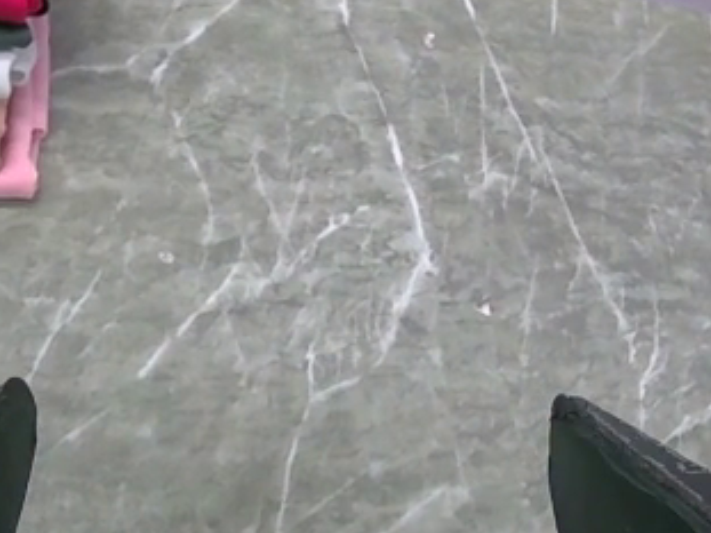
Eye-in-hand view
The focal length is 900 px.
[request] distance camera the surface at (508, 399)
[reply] Estimated at 47.6 centimeters.
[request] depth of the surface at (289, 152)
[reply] It's about 50.7 centimeters away.
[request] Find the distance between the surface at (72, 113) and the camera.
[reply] Close to 46.7 centimeters.
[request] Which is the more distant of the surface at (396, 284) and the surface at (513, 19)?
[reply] Farther: the surface at (513, 19)
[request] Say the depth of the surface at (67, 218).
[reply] Somewhere near 43.4 centimeters.
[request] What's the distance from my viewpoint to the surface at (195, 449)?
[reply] Maybe 39.9 centimeters.
